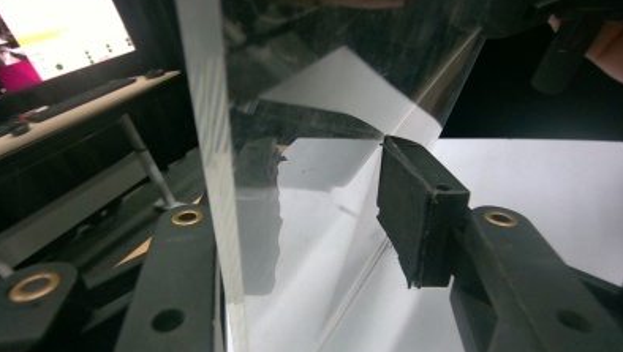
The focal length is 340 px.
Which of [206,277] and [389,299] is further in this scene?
[389,299]

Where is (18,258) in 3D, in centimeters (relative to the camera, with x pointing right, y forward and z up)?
(-124.1, 141.0, -34.8)

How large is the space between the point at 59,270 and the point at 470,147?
1.815 feet

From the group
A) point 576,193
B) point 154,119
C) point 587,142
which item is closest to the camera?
point 576,193

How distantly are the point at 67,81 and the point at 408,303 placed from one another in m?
1.799

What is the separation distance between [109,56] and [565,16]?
1899mm

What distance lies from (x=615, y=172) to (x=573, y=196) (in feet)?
0.218

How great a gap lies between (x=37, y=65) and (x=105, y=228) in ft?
2.995

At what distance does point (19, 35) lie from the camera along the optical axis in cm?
136.2

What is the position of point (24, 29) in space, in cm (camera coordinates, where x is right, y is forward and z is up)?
(-117.1, 136.9, 60.0)

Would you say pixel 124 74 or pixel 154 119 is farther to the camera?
pixel 154 119

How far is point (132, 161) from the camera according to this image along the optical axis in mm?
1750

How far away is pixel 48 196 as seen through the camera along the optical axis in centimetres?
167.3

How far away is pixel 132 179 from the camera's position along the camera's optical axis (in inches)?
69.62

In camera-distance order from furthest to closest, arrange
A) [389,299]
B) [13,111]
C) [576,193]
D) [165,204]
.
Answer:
[165,204], [13,111], [576,193], [389,299]

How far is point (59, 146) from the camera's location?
1.021m

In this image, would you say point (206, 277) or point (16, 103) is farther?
point (16, 103)

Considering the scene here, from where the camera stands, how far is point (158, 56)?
2.011 m

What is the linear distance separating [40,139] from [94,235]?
106.9 centimetres

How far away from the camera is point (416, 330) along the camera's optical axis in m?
0.291

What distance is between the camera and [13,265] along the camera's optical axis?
1.401m

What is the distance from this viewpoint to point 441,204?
0.234 feet

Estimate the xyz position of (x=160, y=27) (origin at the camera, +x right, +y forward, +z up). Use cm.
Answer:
(-89.0, 199.8, 87.5)
